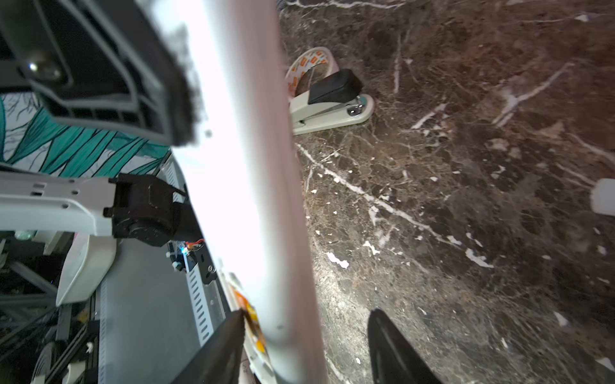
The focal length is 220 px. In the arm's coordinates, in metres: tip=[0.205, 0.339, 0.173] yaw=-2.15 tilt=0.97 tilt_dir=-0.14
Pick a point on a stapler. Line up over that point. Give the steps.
Stapler: pixel (329, 99)
Spot straight below the gripper: (302, 322)
Gap right in the image ≈ -0.024 m, ignoring height (the point only appears right of the landing spot because of the viewpoint)
Gap up in the image ≈ 0.215 m
Image right, in the arm's axes = (cos(yaw), sin(yaw)) = (cos(-2.15), sin(-2.15)) = (-0.547, -0.837)
Image up, in the arm's axes = (-sin(yaw), cos(yaw)) = (0.837, -0.547)
Move = gap right * image right + gap up * image up = -0.024 * (-0.547, -0.837) + 0.215 * (0.837, -0.547) = (0.193, -0.098) m
Target = tip + move = (0.205, 0.339) + (0.193, -0.098) = (0.398, 0.241) m
Distance to move = sqrt(0.193^2 + (-0.098)^2) = 0.216 m
Lined up before moving (within 0.02 m)? 0.216 >= 0.02, so no
